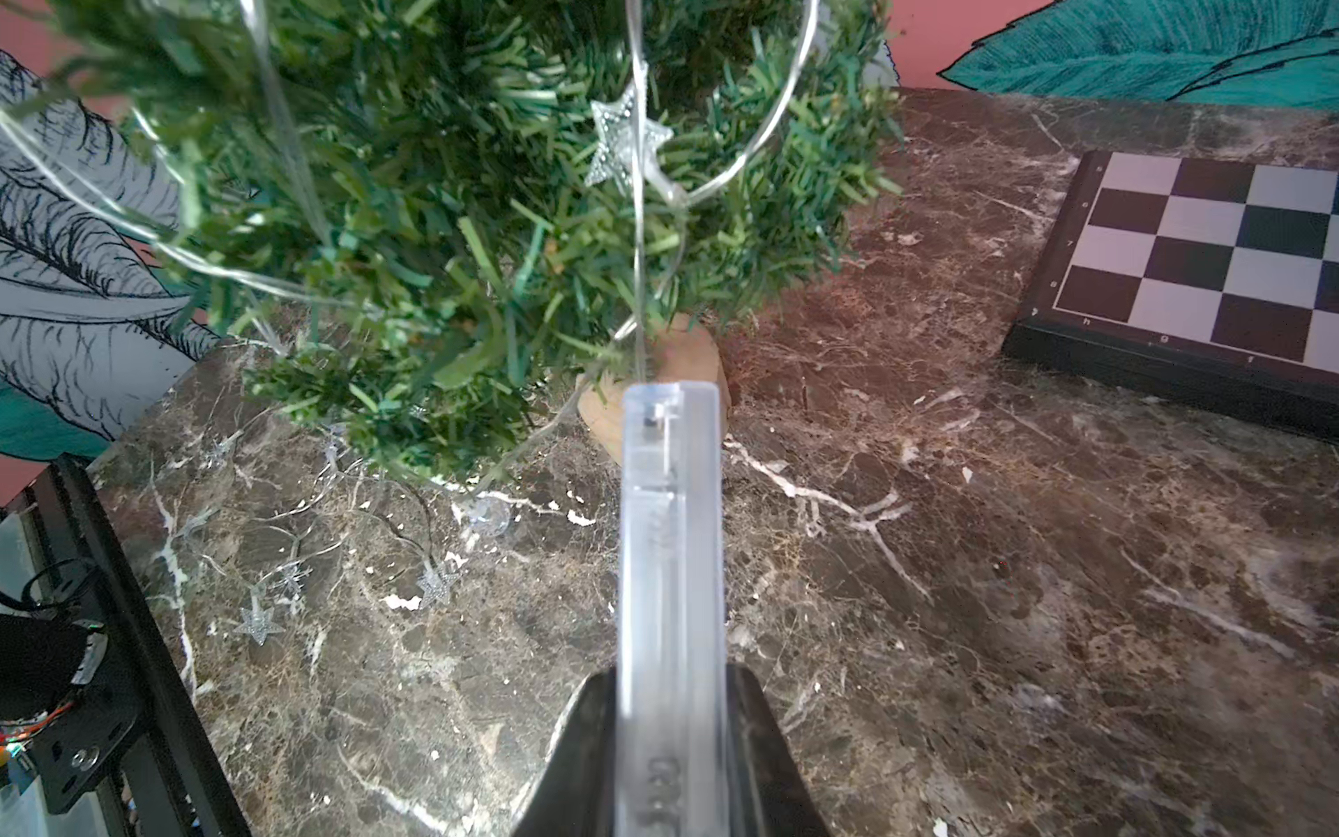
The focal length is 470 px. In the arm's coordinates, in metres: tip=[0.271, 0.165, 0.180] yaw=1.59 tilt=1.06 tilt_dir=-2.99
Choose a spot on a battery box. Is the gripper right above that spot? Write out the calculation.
Battery box: at (670, 551)
Going straight down, the gripper lands at: (666, 698)
Offset right in the picture ≈ 0.007 m
Offset up in the picture ≈ 0.019 m
Picture right, in the arm's axes = (cos(yaw), sin(yaw)) = (cos(1.59), sin(1.59)) = (-0.019, 1.000)
Picture up, in the arm's axes = (-sin(yaw), cos(yaw)) = (-1.000, -0.019)
Move = offset right × picture right + offset up × picture up = 0.007 × (-0.019, 1.000) + 0.019 × (-1.000, -0.019) = (-0.019, 0.007) m
Target = tip + move = (0.271, 0.165) + (-0.019, 0.007) = (0.252, 0.172) m
Distance to move = √((-0.019)² + 0.007²) = 0.02025 m
Lined up (within 0.02 m)? 0.02025 ≥ 0.02, so no
